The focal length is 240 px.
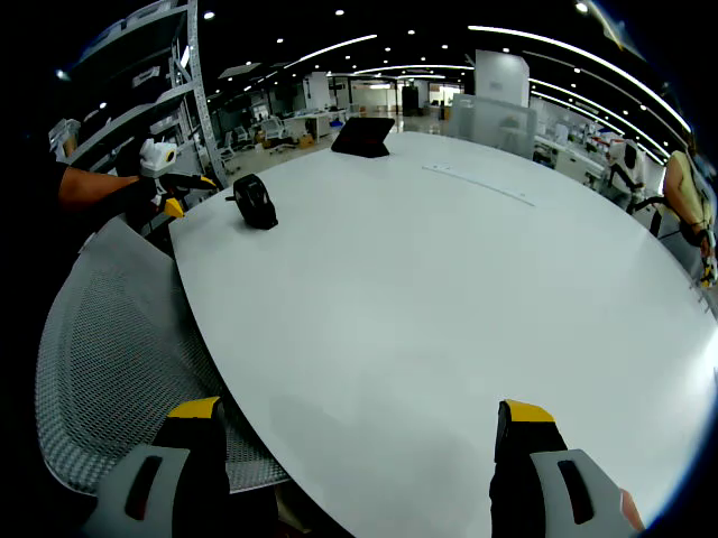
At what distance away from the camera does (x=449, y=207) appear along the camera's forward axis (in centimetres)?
36.9

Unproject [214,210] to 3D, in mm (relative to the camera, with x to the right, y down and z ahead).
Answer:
(-357, -183, 475)

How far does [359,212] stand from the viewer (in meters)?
0.373

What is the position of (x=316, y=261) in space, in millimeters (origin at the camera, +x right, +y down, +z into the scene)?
(-56, -30, 293)

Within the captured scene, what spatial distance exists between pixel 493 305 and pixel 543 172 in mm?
723

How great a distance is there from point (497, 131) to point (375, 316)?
1.212 m

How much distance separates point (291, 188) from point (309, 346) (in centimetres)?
40.1

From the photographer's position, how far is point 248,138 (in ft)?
14.010

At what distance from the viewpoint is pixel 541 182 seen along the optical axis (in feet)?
1.615

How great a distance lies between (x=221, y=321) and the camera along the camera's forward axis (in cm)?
23.5

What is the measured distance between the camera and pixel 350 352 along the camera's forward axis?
0.202 metres

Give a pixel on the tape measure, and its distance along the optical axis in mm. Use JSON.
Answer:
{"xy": [256, 201], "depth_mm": 342}

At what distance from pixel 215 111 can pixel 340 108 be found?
2.988m

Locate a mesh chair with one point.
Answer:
(112, 337)

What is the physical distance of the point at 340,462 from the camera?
0.135 meters

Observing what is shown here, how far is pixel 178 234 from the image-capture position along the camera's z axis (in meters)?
0.422

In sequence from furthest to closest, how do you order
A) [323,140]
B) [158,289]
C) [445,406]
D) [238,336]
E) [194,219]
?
[323,140] > [194,219] > [158,289] > [238,336] > [445,406]

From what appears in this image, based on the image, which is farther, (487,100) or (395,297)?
(487,100)

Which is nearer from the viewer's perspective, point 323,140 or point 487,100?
point 487,100
